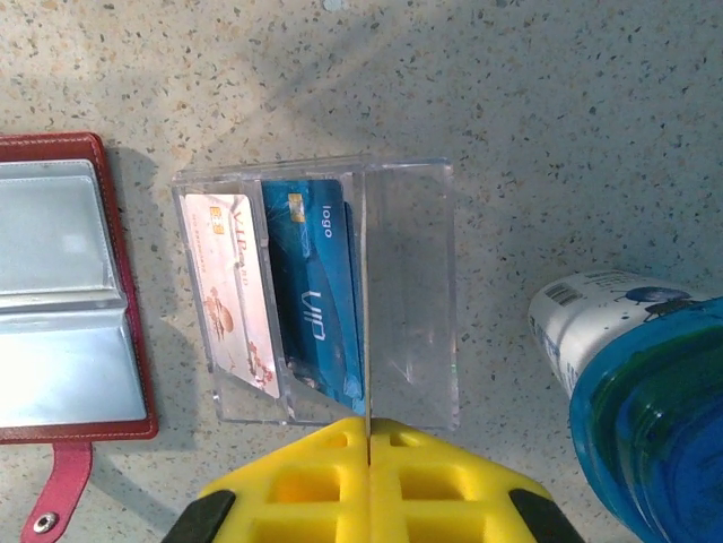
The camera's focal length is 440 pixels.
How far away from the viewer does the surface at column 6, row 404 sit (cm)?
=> Approximately 22.6cm.
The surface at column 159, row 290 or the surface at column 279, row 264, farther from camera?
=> The surface at column 159, row 290.
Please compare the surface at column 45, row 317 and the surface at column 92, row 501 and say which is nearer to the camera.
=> The surface at column 45, row 317.
